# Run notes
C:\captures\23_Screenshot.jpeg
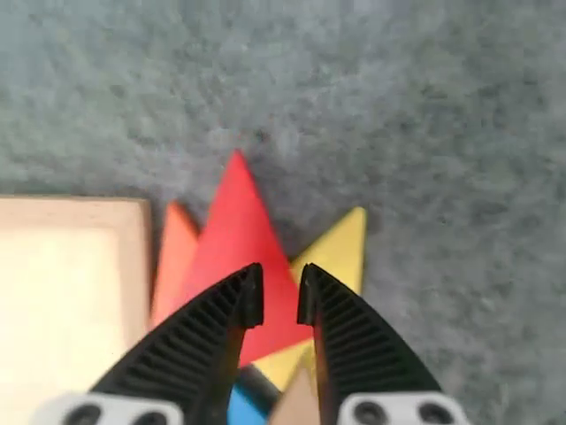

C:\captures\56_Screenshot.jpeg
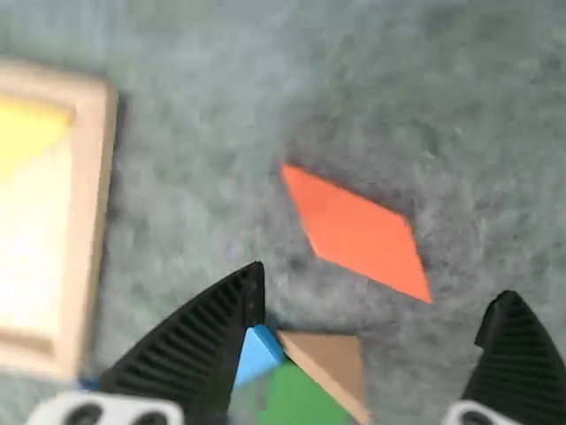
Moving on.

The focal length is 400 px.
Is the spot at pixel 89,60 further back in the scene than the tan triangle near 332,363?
No.
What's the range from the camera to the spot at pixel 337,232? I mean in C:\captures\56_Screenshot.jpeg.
~152 mm.
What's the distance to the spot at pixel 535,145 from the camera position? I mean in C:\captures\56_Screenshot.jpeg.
~144 mm.
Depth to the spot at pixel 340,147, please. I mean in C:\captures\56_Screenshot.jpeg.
~145 mm.
